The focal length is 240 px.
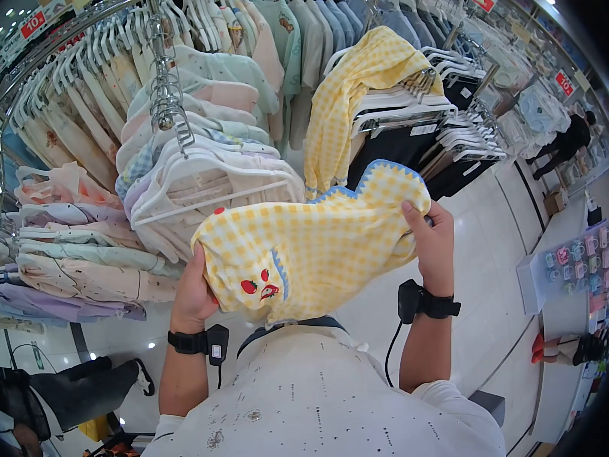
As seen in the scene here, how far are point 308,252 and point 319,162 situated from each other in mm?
252

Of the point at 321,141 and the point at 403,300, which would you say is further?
the point at 321,141

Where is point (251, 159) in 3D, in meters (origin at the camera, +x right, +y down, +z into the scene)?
(-0.099, -0.131, 0.422)

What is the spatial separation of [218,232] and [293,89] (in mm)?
640

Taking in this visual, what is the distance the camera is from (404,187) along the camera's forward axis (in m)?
0.311

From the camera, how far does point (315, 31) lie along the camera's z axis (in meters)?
0.497

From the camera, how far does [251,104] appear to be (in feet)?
1.758

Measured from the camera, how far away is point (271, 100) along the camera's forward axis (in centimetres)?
59.5

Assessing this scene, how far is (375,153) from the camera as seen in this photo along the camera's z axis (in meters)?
0.587

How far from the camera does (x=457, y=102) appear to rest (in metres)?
0.621

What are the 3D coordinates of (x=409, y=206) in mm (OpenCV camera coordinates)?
(150, -30, 309)

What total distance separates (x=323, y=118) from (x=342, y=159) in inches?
4.55

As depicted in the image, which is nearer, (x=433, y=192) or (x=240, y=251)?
(x=240, y=251)

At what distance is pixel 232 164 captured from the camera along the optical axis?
393 millimetres

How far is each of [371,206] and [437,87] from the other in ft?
1.367

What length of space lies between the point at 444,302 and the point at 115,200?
2.791 ft

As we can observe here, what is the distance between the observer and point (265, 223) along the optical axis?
329 millimetres

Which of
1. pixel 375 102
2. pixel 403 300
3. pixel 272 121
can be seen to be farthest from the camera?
pixel 272 121

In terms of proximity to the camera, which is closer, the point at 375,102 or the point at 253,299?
the point at 253,299

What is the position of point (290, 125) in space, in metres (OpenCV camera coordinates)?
(-0.054, -0.450, 0.957)

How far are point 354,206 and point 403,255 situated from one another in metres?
0.107

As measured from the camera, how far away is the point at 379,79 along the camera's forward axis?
1.349 feet

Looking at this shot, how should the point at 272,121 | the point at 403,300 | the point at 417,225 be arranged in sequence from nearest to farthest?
the point at 417,225 → the point at 403,300 → the point at 272,121
